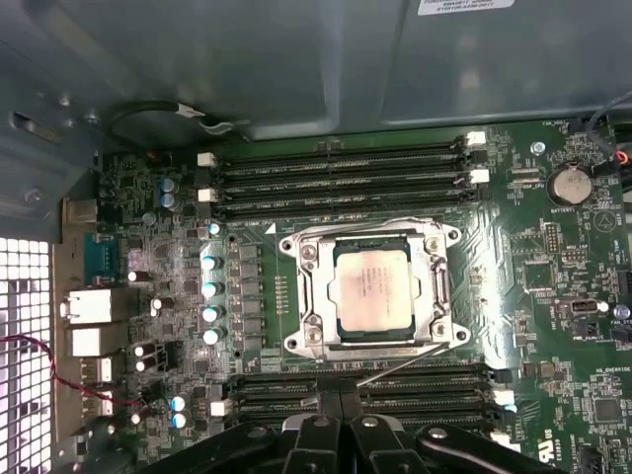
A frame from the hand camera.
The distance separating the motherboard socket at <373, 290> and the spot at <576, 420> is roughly 13.0 cm.
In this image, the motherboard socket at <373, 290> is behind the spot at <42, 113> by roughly 5.5 cm.
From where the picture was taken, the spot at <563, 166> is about 21.6 cm away.
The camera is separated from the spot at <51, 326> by 19.4 cm.
